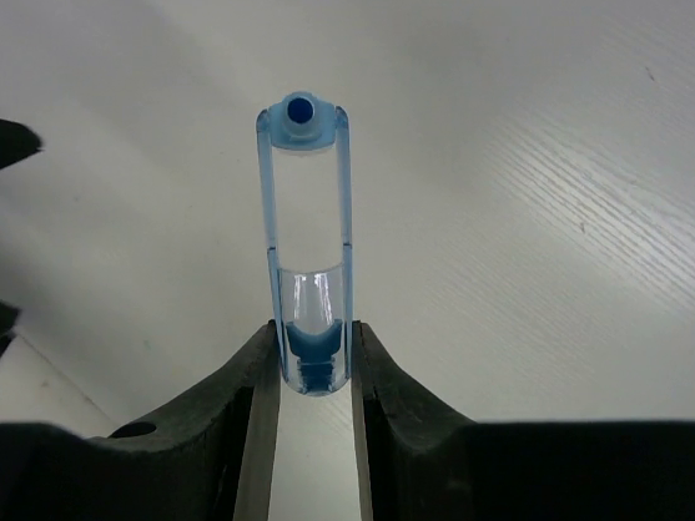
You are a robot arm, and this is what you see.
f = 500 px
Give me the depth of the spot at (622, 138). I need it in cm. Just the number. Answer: 32.2
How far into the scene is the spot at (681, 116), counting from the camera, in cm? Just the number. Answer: 31.5
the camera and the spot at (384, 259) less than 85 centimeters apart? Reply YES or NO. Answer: YES
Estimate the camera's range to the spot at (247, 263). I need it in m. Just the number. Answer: 0.375
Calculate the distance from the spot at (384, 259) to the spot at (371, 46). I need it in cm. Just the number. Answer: 15.1
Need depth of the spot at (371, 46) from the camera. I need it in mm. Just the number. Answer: 350
